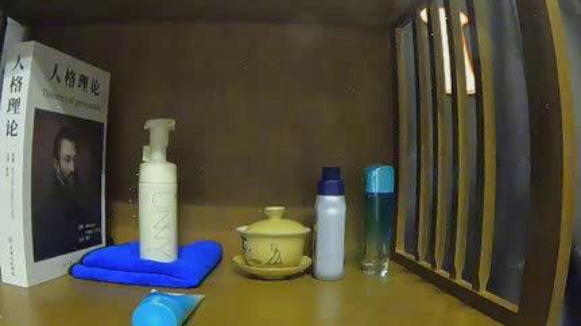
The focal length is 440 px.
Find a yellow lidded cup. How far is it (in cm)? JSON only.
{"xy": [274, 240], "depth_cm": 45.7}
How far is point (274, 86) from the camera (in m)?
0.592
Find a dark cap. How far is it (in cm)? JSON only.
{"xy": [332, 182], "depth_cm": 47.4}
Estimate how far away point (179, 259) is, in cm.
47.7
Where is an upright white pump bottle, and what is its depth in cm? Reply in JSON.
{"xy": [158, 194], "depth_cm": 47.5}
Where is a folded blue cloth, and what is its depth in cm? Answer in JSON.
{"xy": [138, 271], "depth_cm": 42.5}
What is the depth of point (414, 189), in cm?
54.0
